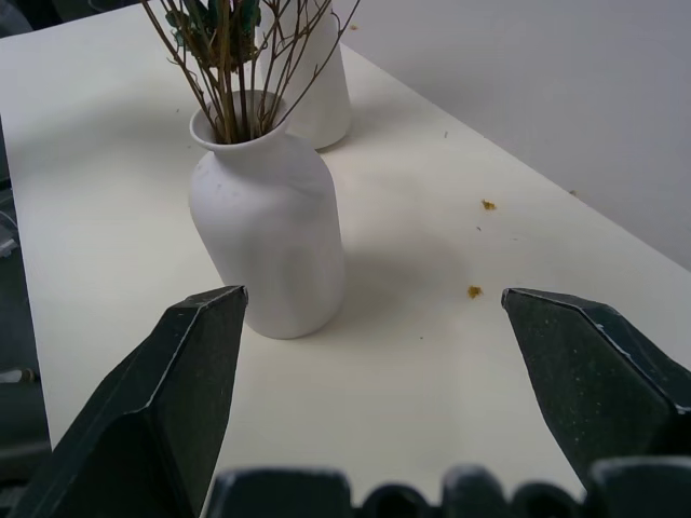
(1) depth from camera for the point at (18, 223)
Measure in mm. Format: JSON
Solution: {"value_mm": 362}
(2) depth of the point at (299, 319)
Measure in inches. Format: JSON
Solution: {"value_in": 10.1}
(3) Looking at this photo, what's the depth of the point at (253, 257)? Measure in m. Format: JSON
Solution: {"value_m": 0.213}
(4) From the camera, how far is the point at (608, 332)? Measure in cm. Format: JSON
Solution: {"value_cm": 6.8}
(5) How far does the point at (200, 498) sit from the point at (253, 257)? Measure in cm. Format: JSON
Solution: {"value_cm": 15.3}
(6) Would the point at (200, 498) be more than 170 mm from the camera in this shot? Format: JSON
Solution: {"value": false}
